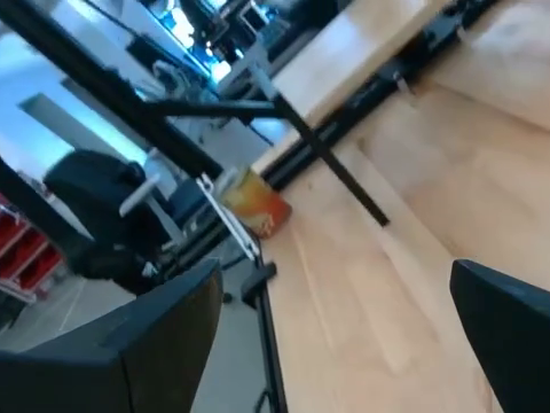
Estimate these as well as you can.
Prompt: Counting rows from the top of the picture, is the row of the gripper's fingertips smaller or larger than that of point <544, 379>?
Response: Smaller

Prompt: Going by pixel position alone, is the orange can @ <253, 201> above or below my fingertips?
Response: Above

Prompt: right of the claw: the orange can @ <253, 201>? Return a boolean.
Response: False

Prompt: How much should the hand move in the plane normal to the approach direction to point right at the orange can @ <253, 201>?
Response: 3.4 inches to the left, 4.4 inches down

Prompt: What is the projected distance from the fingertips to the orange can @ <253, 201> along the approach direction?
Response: Roughly 15.0 inches

